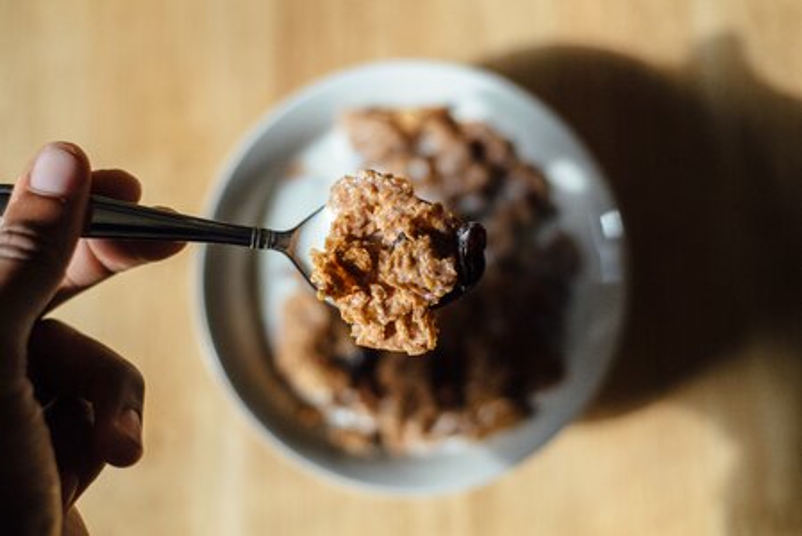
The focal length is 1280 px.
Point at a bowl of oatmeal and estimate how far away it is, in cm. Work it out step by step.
Position in the image: (474, 340)
Edge pixels: (359, 483), (474, 68)
Span in the image = √((474 - 359)² + (483 - 68)²) = 431 px
True span ≈ 16.2 cm
Distance = focal length · true span / span in the image = 1280 · 16.2 / 431 = 48.1 cm
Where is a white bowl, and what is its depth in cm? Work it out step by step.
Position in the image: (331, 158)
Edge pixels: (206, 247), (620, 279)
Span in the image = √((620 - 206)² + (279 - 247)²) = 415 px
True span ≈ 15.4 cm
Distance = focal length · true span / span in the image = 1280 · 15.4 / 415 = 47.5 cm
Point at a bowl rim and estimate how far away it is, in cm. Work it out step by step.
Position in the image: (218, 197)
Edge pixels: (358, 490), (390, 61)
Span in the image = √((390 - 358)² + (490 - 61)²) = 430 px
True span ≈ 15.9 cm
Distance = focal length · true span / span in the image = 1280 · 15.9 / 430 = 47.3 cm
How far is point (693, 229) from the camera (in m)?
0.49
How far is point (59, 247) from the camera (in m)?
0.36
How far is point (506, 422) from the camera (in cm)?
47.3
